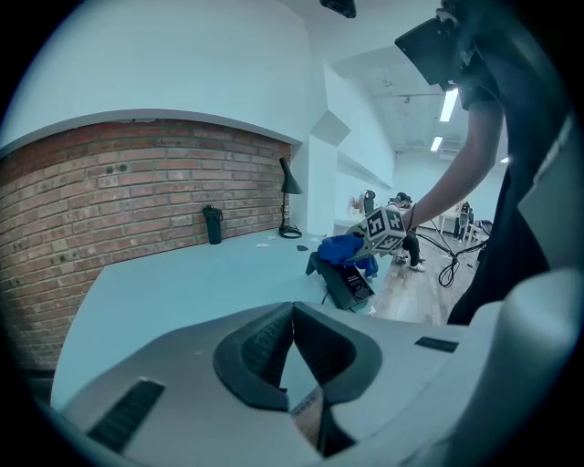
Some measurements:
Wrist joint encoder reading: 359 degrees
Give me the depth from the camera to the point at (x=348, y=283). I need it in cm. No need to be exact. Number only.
35

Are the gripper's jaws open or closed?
Closed, with the tips touching

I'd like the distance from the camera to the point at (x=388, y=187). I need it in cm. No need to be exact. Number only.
335

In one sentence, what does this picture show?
A wide-angle view from a gripper shows a pale table by a brick wall while a person on the right reaches out with a marker-covered cube nearby.

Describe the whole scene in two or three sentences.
A pale table stands against a brick wall, with a black desk lamp and a dark bottle-like container near the back. On the right, a person in dark clothing reaches toward a cube with black-and-white markers, next to a bright blue item and a black object. Behind them is a bright room with ceiling lights and other people in the distance.

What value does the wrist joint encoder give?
359 degrees

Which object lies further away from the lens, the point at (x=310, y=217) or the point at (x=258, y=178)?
point at (x=310, y=217)

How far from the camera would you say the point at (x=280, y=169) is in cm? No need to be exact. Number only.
99

